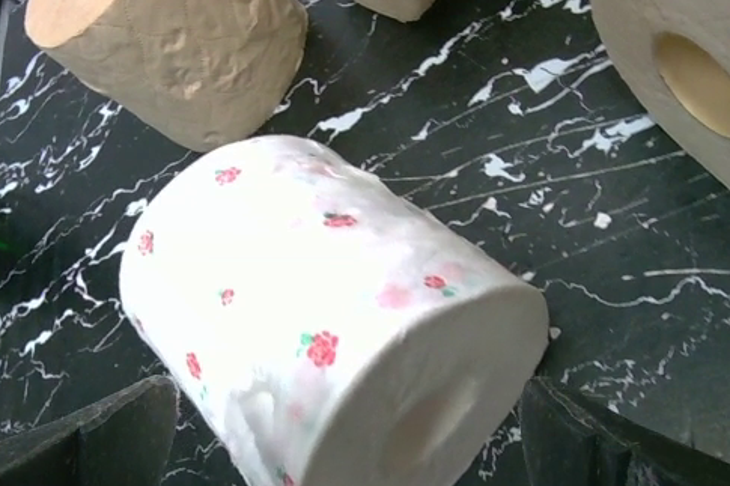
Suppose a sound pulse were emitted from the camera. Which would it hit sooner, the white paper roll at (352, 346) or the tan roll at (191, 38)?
The white paper roll
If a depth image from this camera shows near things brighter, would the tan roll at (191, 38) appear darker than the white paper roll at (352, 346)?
Yes
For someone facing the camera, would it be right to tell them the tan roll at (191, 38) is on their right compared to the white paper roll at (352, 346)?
Yes
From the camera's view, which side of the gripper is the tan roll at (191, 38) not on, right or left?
Right
